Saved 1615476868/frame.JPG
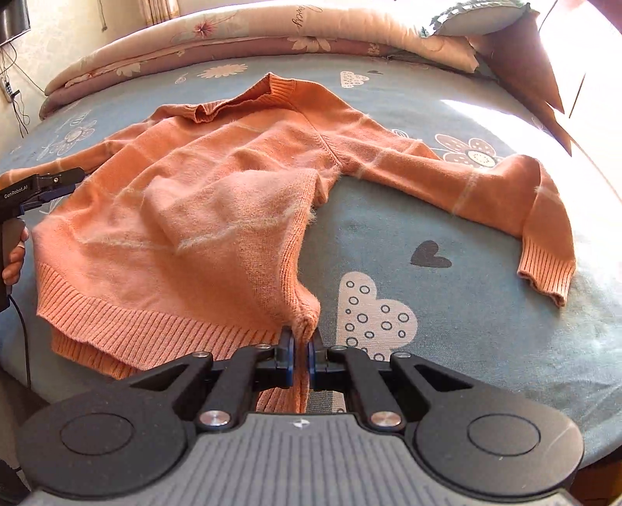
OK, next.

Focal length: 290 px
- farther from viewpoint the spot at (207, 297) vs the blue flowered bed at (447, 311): the blue flowered bed at (447, 311)
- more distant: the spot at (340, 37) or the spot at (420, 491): the spot at (340, 37)
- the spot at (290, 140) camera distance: 0.367 metres
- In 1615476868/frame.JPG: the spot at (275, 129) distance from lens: 0.375 metres
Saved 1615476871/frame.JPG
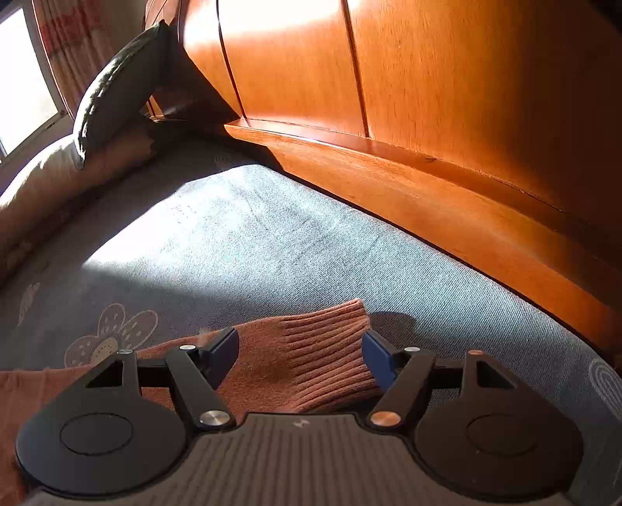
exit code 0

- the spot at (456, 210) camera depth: 0.173 metres
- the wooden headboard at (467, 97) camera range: 0.134 metres
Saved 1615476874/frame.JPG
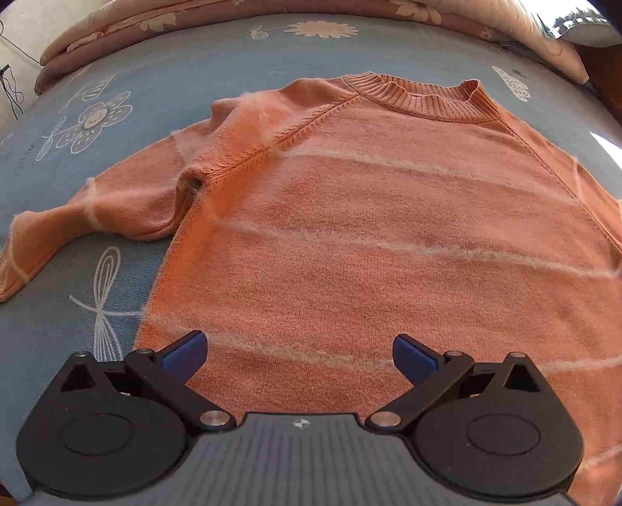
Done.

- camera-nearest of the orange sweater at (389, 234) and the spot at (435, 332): the spot at (435, 332)
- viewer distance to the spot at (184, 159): 0.257 metres
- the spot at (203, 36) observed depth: 0.498 metres
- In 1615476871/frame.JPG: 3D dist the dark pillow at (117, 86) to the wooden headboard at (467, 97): 0.750 metres
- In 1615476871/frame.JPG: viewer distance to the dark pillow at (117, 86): 0.503 metres
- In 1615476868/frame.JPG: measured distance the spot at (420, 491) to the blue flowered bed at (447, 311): 0.224 metres
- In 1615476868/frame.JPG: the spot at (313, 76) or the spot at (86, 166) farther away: the spot at (313, 76)
